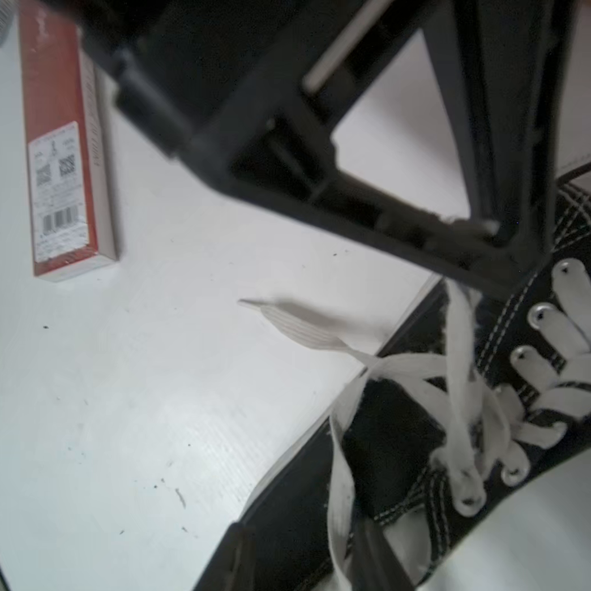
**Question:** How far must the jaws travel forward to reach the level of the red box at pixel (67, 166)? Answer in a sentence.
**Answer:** The forward distance from the fingertips along the gripper's pointing direction to the red box at pixel (67, 166) is 17.9 centimeters.

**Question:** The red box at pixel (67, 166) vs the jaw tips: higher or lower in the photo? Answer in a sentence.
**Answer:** In the photo, the red box at pixel (67, 166) appears higher than the jaw tips.

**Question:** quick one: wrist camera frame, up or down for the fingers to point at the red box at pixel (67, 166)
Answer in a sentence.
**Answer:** To be aimed dead at the red box at pixel (67, 166), I should move in my camera view up.

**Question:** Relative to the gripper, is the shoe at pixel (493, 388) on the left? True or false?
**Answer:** False.

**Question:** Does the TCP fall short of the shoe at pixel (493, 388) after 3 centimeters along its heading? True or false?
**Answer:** True.

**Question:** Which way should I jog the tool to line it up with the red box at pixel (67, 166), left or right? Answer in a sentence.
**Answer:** Measured against the claw, the red box at pixel (67, 166) lies left.

